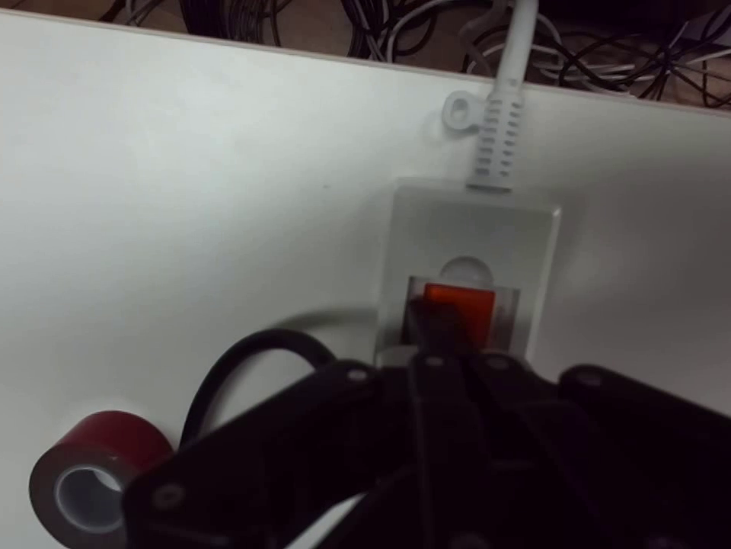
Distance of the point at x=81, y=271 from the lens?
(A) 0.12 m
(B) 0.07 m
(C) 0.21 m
C
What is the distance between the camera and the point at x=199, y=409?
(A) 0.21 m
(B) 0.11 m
A
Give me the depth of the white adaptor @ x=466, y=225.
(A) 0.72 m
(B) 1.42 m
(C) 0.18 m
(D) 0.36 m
C
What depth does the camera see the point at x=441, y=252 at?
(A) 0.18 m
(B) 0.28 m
A
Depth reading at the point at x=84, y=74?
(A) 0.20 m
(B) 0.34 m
A
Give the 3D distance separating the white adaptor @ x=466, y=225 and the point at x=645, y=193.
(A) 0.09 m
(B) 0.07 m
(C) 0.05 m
B
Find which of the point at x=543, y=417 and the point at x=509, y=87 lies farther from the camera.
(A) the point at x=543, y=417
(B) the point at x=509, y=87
B
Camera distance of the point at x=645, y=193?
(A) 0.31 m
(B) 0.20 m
B
